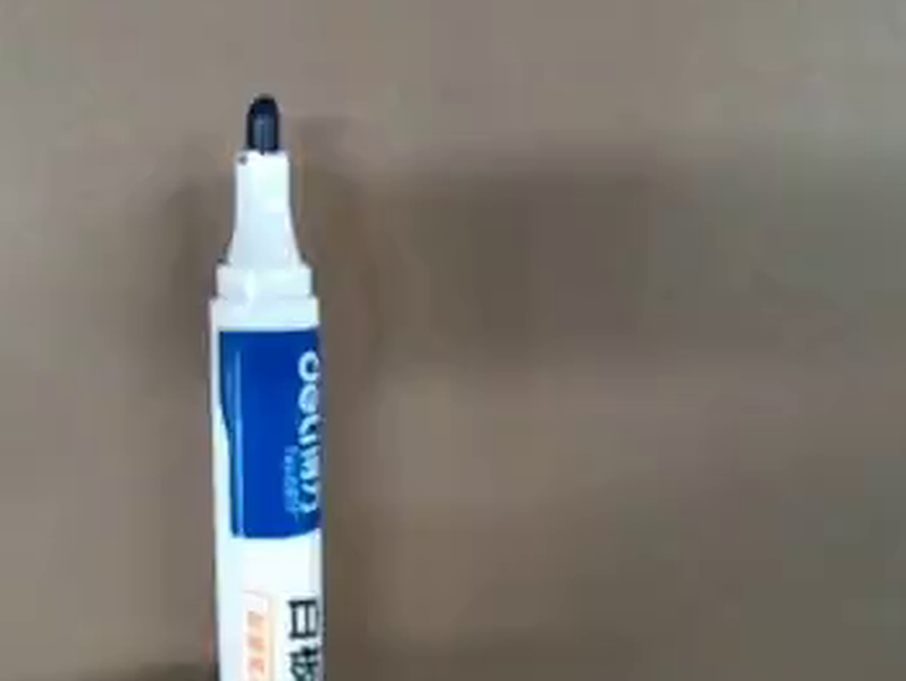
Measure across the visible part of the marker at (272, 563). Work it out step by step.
Actual size ≈ 1.4 cm
Opposite edges: (215, 565), (319, 563)
Size in pixels = √((319 − 215)² + (565 − 563)²) = 104 px
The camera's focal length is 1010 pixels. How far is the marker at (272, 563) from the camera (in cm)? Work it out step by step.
Distance = focal length × actual size / size in pixels = 1010 × 1.4 / 104 = 13.6 cm
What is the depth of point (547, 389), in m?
0.158
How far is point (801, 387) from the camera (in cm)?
15.8
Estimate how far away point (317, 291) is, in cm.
15.5
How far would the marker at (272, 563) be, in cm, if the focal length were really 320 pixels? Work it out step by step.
Distance = focal length × actual size / size in pixels = 320 × 1.4 / 104 = 4.3 cm
